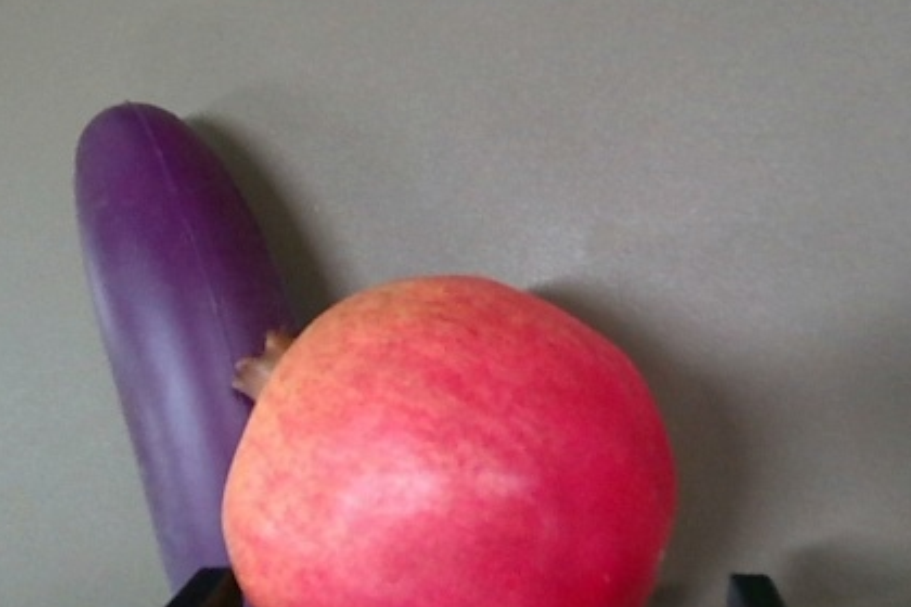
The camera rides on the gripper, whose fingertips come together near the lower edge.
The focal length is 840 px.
what's the forward distance to the purple eggplant near (x=185, y=282) from the fingertips along the gripper's pointing direction
(in inches) No need to be exact. Tell me briefly. Answer: 1 in more.
How far left/right must the TCP travel to sit in line with the purple eggplant near (x=185, y=282)? (in inches) No need to be exact. Tell me briefly. Answer: Should be 3 in left.
Determine the vertical component, in the gripper camera image, of the purple eggplant near (x=185, y=282)'s offset from the gripper's pointing line. (in inches) No need to be exact. Answer in a sentence. Answer: Shift 2 in up to line up.
